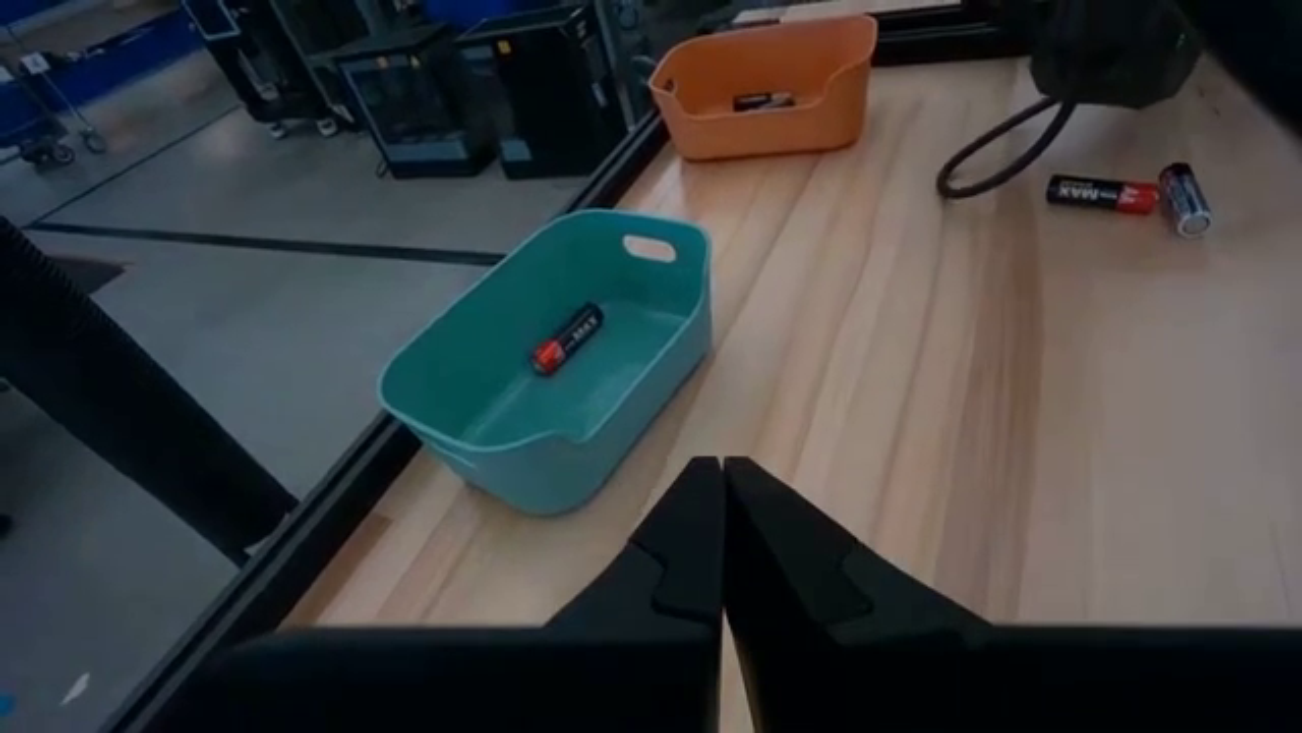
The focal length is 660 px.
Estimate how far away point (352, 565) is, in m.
0.29
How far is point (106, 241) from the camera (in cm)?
310.9
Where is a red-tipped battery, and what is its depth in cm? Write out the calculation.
Position in the image: (554, 353)
Endpoints: (535, 369), (600, 310)
Apparent size = √((600 - 535)² + (369 - 310)²) = 88 px
Physical size ≈ 5.0 cm
Depth = focal length · physical size / apparent size = 660 · 5.0 / 88 = 37.5 cm
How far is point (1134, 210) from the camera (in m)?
0.34
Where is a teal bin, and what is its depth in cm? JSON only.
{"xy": [521, 446], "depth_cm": 24.1}
